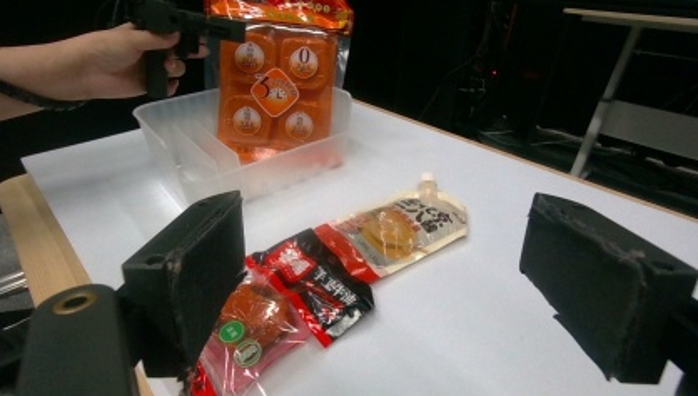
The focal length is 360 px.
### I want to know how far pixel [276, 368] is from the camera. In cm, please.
25.5

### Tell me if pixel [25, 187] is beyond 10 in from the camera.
Yes

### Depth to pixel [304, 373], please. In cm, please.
25.2

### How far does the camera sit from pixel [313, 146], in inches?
17.2

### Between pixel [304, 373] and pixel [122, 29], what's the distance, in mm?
380

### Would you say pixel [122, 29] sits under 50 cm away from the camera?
Yes

